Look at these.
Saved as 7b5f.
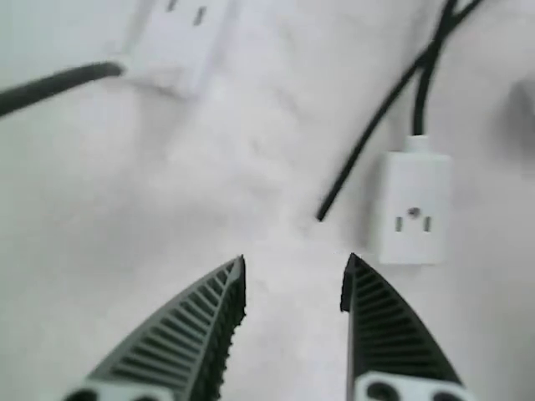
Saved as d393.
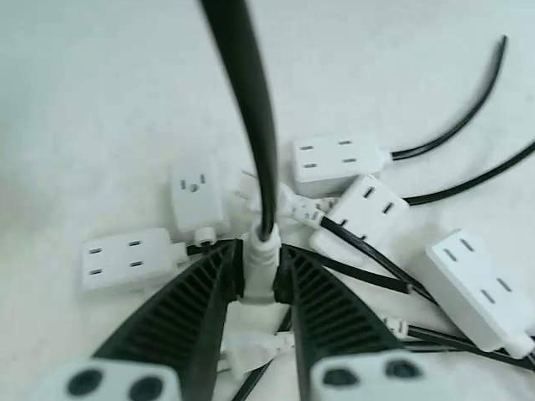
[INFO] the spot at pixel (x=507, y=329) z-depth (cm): 16.3
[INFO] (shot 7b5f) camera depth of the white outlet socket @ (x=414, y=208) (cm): 16.0
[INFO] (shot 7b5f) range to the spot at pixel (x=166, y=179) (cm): 16.8
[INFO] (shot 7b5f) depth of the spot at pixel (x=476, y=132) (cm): 15.7
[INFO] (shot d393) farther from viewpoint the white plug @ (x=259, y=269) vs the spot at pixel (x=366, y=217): spot at pixel (x=366, y=217)
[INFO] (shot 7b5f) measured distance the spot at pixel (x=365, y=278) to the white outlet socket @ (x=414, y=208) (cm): 5.8
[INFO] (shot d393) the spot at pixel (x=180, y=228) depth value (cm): 21.1
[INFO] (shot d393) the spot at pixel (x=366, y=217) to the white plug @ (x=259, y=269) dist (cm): 9.1
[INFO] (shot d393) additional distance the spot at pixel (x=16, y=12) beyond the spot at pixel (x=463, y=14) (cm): 9.9
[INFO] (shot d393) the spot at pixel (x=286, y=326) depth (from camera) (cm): 19.5
